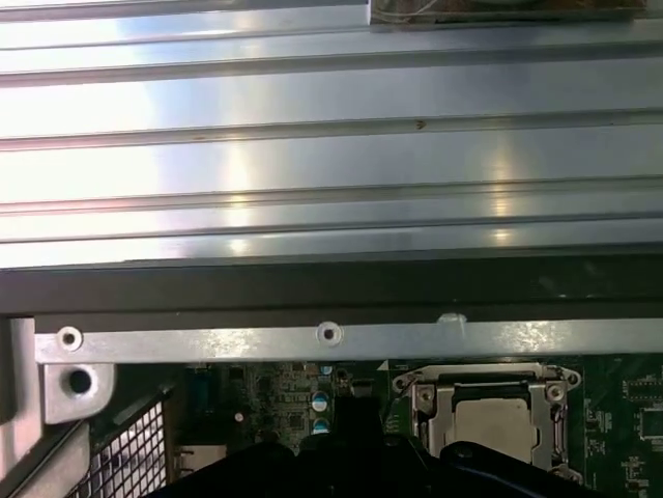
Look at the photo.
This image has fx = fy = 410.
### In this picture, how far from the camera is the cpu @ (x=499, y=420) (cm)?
I'd estimate 21.7 centimeters.

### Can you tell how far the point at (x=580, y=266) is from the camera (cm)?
The camera is 7.4 centimeters from the point at (x=580, y=266).

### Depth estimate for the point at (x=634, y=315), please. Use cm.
Somewhere near 7.5 centimeters.

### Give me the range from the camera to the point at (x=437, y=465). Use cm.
Depth: 10.5 centimeters.

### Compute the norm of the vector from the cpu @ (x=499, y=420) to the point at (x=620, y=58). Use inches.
8.9 inches

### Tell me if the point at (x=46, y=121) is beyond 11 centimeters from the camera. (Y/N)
Y

